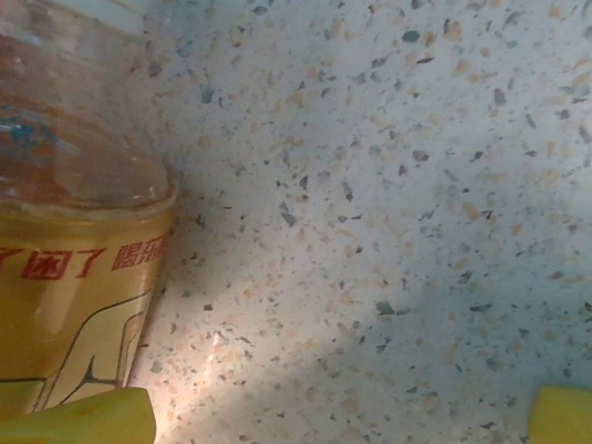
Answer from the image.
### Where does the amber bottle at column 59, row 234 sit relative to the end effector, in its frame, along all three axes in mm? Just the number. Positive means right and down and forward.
(-46, -44, -6)

